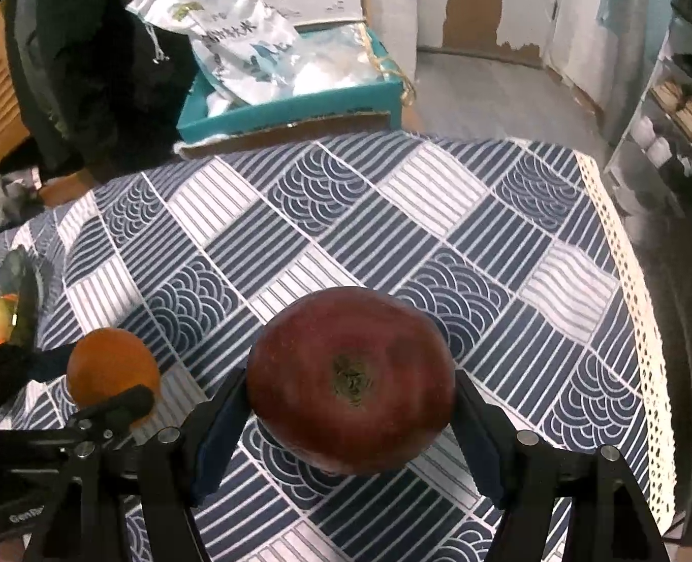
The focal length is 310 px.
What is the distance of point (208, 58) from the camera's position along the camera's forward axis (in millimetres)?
385

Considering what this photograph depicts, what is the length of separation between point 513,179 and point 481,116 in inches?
35.30

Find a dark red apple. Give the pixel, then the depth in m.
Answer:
(351,379), 0.081 m

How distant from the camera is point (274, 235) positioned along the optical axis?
0.863ft

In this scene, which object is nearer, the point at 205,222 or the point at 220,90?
the point at 205,222

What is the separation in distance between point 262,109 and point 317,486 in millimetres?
452

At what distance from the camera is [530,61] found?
1.136 meters

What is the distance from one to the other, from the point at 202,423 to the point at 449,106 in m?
1.187

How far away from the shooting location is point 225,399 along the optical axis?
0.089 metres

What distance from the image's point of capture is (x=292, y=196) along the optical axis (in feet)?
0.897

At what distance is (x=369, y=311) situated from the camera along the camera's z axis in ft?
0.300

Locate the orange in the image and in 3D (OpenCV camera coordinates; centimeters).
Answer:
[112, 364], at (-12.7, 4.4, 13.2)

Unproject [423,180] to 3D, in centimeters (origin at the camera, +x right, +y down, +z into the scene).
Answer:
(6.9, -9.0, 26.4)

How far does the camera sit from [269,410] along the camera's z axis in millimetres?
88

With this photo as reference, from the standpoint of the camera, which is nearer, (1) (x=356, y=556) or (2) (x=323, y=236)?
(1) (x=356, y=556)

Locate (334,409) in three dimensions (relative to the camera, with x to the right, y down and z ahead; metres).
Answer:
(-0.003, 0.034, 0.079)

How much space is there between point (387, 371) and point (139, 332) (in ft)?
0.799

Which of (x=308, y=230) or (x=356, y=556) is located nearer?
(x=356, y=556)

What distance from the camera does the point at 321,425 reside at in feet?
0.259
